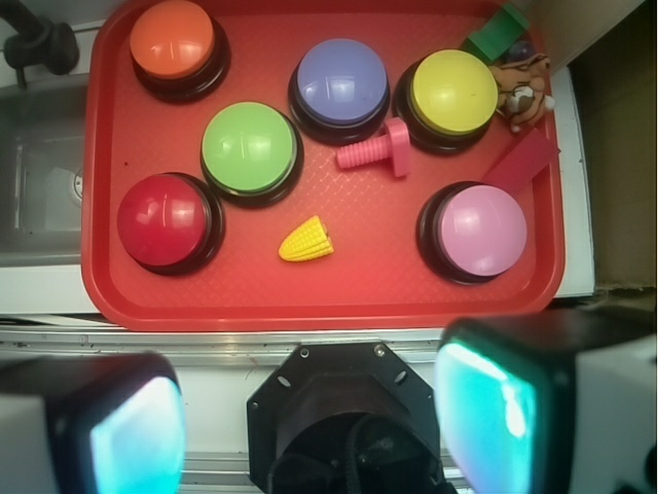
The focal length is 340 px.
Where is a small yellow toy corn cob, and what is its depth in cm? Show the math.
Pixel: (306, 242)
Opposite edges: (280, 256), (327, 232)
Apparent size = √((327 − 280)² + (256 − 232)²) = 53 px
Real size ≈ 4.2 cm
Distance = focal length × real size / apparent size = 340 × 4.2 / 53 = 26.9 cm
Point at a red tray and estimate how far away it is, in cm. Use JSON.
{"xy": [308, 298], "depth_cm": 28.8}
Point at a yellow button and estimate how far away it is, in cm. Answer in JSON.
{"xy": [452, 93], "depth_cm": 26.3}
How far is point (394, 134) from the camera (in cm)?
25.1
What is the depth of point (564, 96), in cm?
32.3
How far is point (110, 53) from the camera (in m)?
0.285
